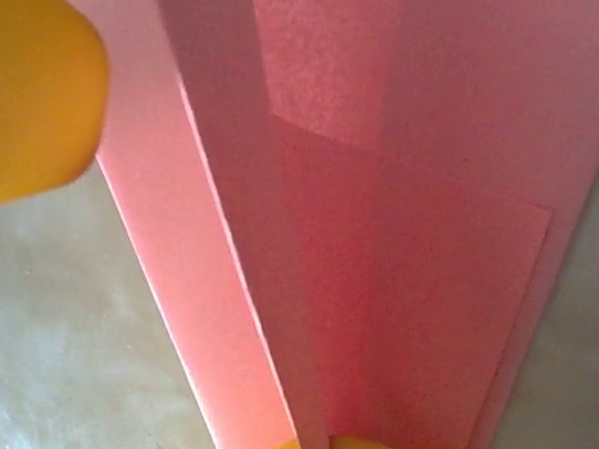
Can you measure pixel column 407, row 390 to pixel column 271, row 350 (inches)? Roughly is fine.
Looks like 1 in.
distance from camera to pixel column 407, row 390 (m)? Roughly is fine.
About 0.09 m.
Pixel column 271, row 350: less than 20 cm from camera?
yes
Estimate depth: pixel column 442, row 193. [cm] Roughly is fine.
Roughly 9 cm from the viewpoint.
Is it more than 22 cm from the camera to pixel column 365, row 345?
no
